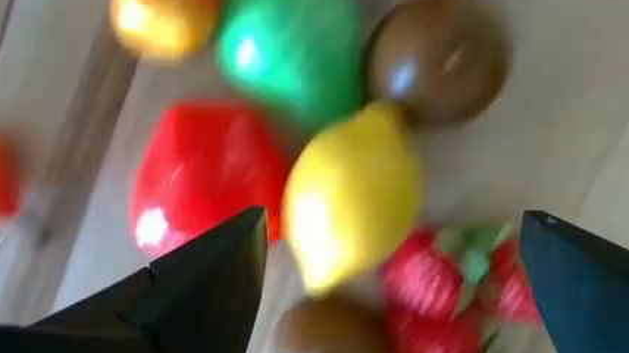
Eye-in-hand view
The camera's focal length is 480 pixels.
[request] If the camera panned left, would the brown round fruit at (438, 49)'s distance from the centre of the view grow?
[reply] Yes
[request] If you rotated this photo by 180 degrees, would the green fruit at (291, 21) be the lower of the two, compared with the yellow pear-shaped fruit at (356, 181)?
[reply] Yes
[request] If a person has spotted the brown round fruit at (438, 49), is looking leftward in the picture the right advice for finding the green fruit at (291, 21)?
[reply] Yes
